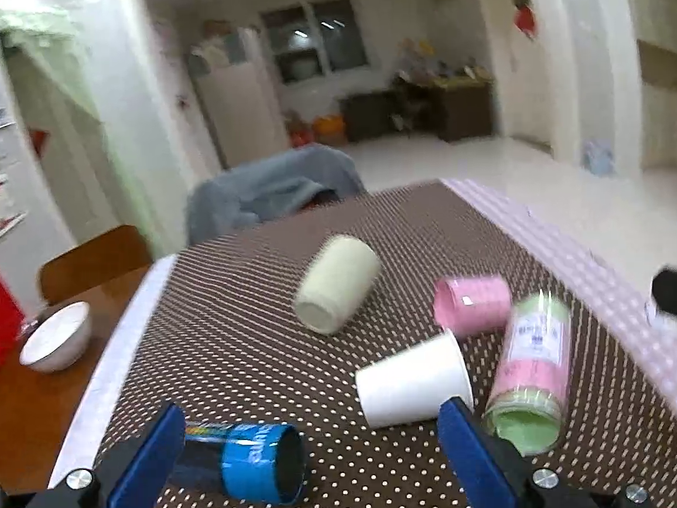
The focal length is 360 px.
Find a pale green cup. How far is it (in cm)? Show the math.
Location: (337, 285)
Endpoints: (306, 328), (364, 242)
Size in pixels = sqrt((364 - 306)^2 + (328 - 242)^2) = 104 px
Physical size ≈ 12.2 cm
Distance from the camera = focal length * physical size / size in pixels = 360 * 12.2 / 104 = 42.2 cm
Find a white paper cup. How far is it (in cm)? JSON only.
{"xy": [416, 388], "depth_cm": 26.5}
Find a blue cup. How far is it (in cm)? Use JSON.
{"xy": [257, 464], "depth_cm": 23.6}
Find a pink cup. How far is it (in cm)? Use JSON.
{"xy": [474, 303], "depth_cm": 32.2}
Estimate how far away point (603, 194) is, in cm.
188.4
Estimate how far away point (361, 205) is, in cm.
70.0
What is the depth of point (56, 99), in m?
1.556
